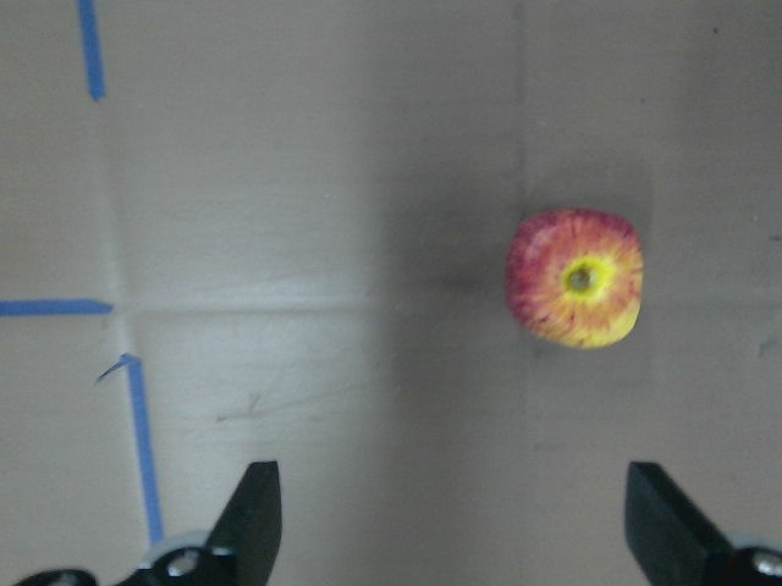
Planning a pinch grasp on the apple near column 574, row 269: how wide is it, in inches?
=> ~2.5 inches
